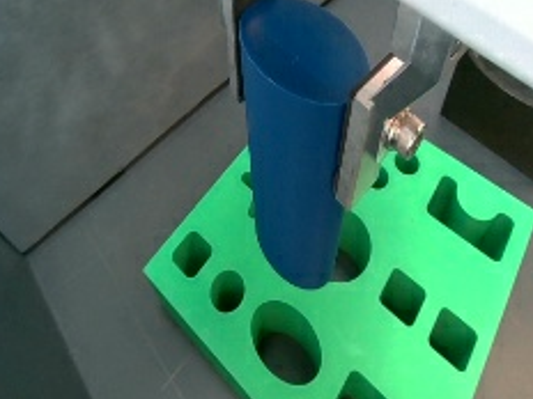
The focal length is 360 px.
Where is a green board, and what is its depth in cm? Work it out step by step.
Location: (368, 377)
Edges: (165, 241), (485, 355)
Size in pixels = sqrt((485 - 165)^2 + (355 - 241)^2) = 340 px
Actual size ≈ 24.6 cm
Depth = focal length * actual size / size in pixels = 360 * 24.6 / 340 = 26.0 cm
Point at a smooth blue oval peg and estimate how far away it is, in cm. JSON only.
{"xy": [302, 65], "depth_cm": 12.6}
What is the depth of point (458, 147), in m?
0.39
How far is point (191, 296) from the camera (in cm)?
27.3
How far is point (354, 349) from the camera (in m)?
0.25
